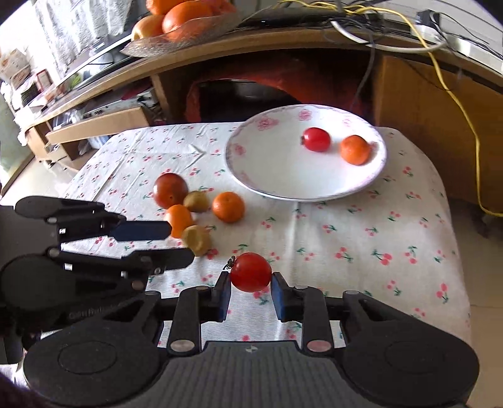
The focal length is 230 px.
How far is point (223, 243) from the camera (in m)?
0.220
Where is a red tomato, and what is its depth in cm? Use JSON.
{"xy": [316, 139], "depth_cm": 25.5}
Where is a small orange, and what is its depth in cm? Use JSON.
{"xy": [355, 150], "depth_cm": 22.5}
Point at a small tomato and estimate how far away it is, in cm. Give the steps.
Pixel: (251, 271)
Opposite edges: (244, 291), (259, 255)
Size in the image = sqrt((259 - 244)**2 + (291 - 255)**2) = 39 px
Physical size ~ 2.5 cm
Distance from the camera = focal length * physical size / size in the image = 230 * 2.5 / 39 = 14.7 cm
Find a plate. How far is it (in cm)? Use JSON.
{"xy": [277, 179], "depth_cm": 25.2}
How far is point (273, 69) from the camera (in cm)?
36.7
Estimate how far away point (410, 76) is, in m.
0.233
